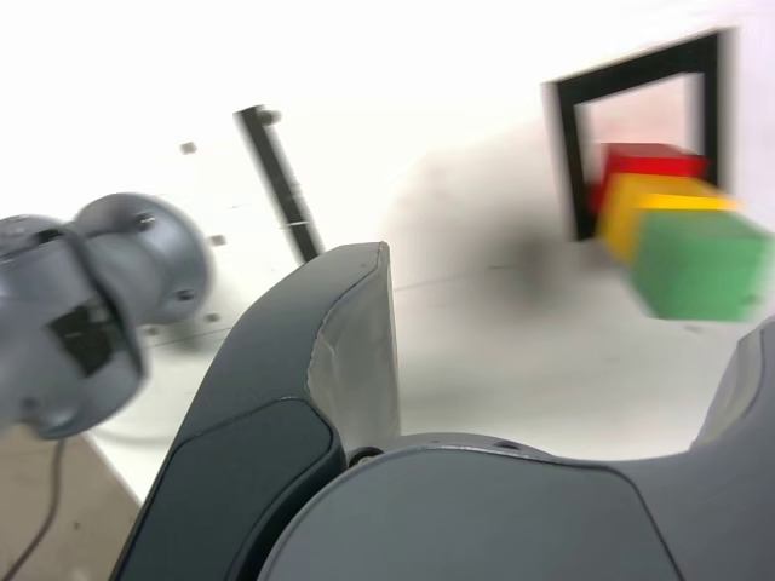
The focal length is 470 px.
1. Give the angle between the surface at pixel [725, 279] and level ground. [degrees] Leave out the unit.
5
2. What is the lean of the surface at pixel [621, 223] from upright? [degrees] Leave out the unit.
0
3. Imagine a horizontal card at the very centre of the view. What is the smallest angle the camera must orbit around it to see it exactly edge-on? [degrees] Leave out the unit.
61
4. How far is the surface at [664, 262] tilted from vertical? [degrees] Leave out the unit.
1
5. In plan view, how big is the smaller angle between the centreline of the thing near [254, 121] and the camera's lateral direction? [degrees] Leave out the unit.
71
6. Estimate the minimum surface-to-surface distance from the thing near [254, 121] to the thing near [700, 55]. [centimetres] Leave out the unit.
17.0
